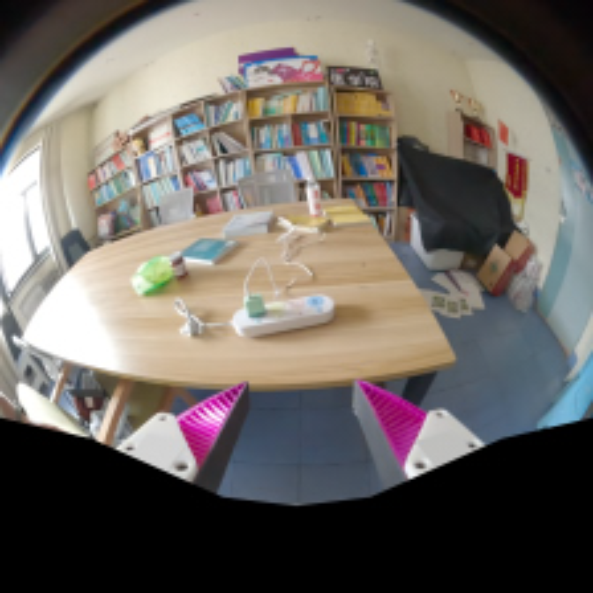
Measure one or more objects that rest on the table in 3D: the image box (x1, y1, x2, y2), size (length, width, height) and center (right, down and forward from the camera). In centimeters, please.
1. white power strip: [233, 294, 334, 336]; [22.6, 6.5, 4.0]; [-2.6, 5.0, 53.1] cm

